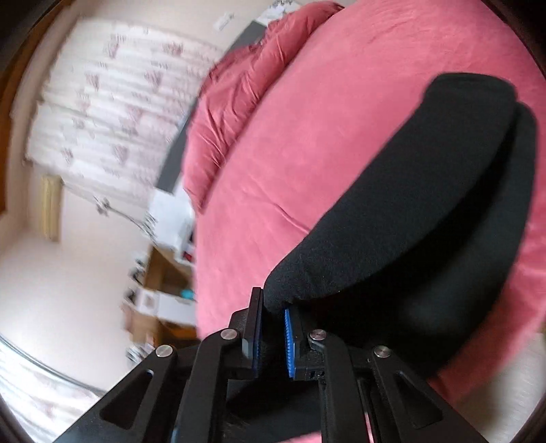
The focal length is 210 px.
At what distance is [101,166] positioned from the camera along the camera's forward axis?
1.455 meters

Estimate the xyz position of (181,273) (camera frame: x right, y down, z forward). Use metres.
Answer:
(-1.099, 0.444, 2.326)

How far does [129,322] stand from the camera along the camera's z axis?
146.1 centimetres

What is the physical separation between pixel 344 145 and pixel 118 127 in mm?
2033

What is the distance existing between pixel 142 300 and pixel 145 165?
4.037 ft

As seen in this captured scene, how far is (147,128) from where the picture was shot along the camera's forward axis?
1481 millimetres

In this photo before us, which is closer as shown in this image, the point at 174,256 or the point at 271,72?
the point at 271,72

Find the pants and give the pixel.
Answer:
(426, 204)

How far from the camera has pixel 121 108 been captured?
4.153 ft

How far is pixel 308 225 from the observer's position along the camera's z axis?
0.335m

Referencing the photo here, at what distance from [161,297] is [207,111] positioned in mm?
1537

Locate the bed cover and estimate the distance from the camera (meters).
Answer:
(307,136), 0.432 meters

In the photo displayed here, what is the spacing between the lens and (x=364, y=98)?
30.0 cm

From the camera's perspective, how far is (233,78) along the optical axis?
42.21 inches

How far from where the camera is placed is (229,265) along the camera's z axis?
56.9 centimetres

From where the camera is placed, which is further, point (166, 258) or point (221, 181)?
point (166, 258)

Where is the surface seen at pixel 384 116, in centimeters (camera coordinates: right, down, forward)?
(17.3, -18.7, 25.4)

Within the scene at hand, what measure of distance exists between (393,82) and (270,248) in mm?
398

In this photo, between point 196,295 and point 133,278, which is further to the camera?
point 133,278
